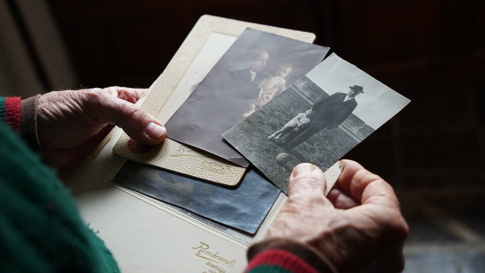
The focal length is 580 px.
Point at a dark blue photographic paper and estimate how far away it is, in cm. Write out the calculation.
Pixel: (204, 194)
Opposite edges: (116, 176), (270, 207)
Apparent size = sqrt((270 - 116)**2 + (207 - 176)**2) = 157 px
Physical size ~ 12.3 cm
Depth = focal length * physical size / apparent size = 580 * 12.3 / 157 = 45.4 cm
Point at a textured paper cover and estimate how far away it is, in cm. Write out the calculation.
Pixel: (165, 88)
Opposite edges: (168, 169), (231, 19)
Apparent size = sqrt((231 - 168)**2 + (169 - 19)**2) = 163 px
Physical size ~ 14.7 cm
Depth = focal length * physical size / apparent size = 580 * 14.7 / 163 = 52.3 cm
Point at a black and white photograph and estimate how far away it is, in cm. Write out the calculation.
Pixel: (316, 120)
Opposite edges: (243, 153), (387, 87)
Apparent size = sqrt((387 - 243)**2 + (153 - 87)**2) = 158 px
Physical size ~ 13.0 cm
Depth = focal length * physical size / apparent size = 580 * 13.0 / 158 = 47.7 cm
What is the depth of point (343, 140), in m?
0.463
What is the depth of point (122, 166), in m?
0.496
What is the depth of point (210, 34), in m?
0.572
